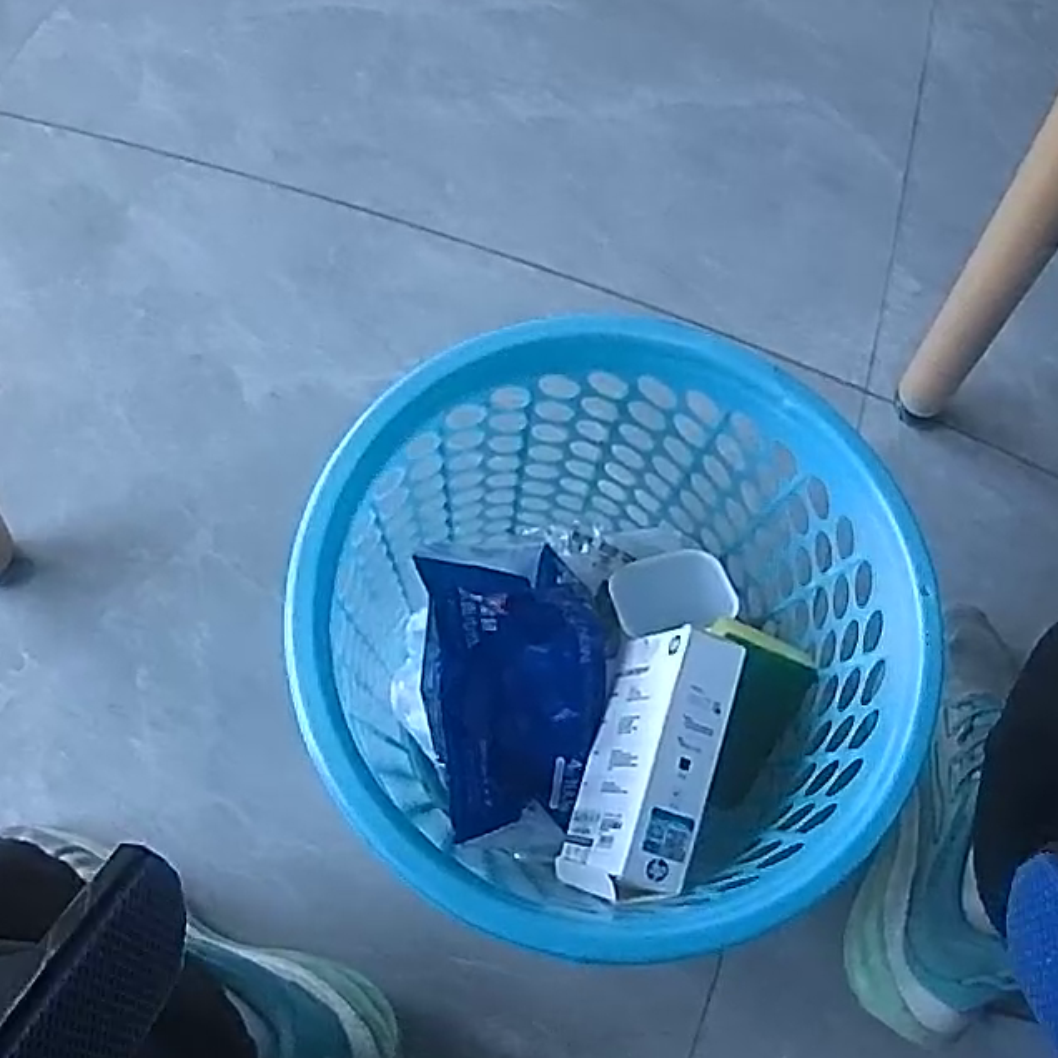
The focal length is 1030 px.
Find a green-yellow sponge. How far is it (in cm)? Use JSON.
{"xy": [772, 702], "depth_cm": 50.7}
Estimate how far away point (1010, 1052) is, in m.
0.629
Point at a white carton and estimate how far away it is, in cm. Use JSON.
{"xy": [656, 761], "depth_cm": 43.9}
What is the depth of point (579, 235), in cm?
74.6
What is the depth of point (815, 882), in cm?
39.0
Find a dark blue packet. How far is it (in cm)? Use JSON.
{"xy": [506, 686], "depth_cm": 49.6}
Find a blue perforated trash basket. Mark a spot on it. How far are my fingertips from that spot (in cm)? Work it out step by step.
Where the fingertips would meet: at (591, 844), depth ≈ 13.1 cm
Blue perforated trash basket: at (415, 478), depth ≈ 46.0 cm
Ahead = object depth - fingertip depth = 46.0 - 13.1 = 32.9 cm
Right of the fingertips ≈ -8.1 cm
Down from the fingertips ≈ -8.0 cm
Distance = sqrt(ahead^2 + right^2 + down^2) = sqrt(32.9^2 + (-8.1)^2 + (-8.0)^2) = 34.8 cm
